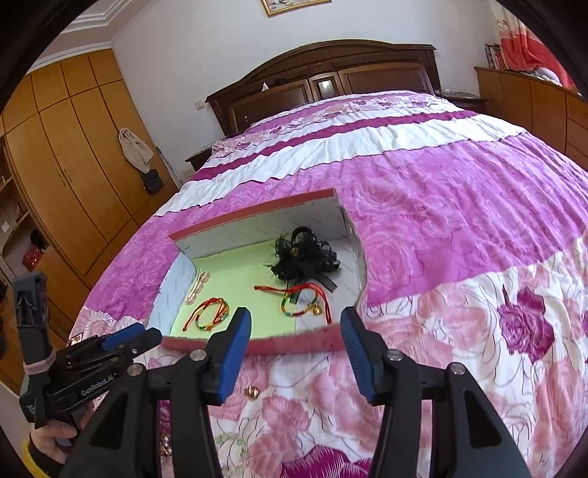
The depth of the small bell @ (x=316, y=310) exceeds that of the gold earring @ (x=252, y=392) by 46 mm.
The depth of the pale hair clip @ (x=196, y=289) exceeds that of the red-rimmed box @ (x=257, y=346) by 131 mm.
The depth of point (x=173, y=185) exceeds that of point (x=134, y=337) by 2065 mm.
